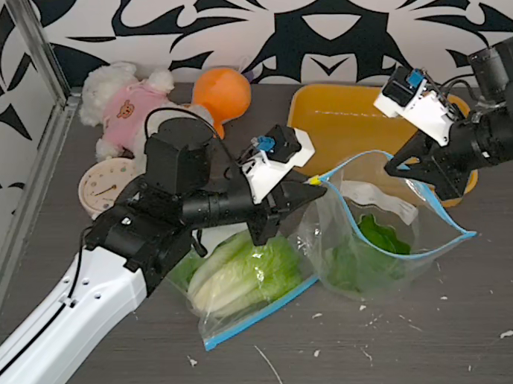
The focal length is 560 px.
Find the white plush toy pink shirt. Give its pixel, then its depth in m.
(119, 100), 1.086 m
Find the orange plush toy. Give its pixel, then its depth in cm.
(224, 92), 112.2 cm
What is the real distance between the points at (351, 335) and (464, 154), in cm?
41.2
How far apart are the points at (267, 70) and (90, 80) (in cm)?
36.7
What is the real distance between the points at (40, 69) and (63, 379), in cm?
87.2
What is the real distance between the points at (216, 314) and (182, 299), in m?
0.07
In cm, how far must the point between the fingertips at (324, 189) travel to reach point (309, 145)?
10.7
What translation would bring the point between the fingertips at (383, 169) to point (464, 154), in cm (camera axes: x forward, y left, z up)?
-9.7, -7.4, 2.0
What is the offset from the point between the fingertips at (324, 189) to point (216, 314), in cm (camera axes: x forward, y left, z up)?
12.8, 15.5, -19.4
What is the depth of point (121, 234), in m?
0.54
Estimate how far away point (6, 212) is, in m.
1.07
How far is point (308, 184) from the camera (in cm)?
67.5
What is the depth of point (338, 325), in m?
0.90
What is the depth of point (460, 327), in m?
0.90
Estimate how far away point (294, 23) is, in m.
1.15
